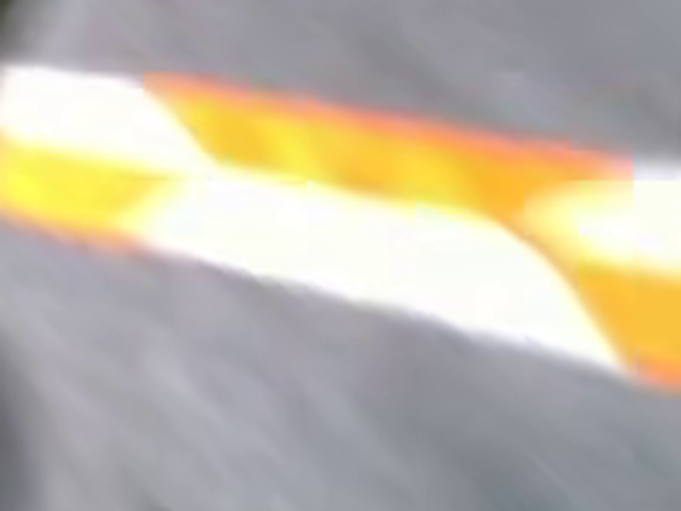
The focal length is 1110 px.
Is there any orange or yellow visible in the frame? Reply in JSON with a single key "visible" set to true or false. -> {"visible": true}
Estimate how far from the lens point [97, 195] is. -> 25.0 cm
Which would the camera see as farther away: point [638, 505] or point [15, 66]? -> Point [15, 66]
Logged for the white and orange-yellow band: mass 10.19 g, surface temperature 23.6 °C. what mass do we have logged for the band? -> The logged mass of the band is 10.19 g.
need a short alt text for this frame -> Blurry close-up of a bright white and orange-yellow band running across a grey background.
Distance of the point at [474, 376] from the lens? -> 22.7 cm
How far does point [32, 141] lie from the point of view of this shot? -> 25.5 cm
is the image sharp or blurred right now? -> It's blurred, with soft edges and little fine detail.
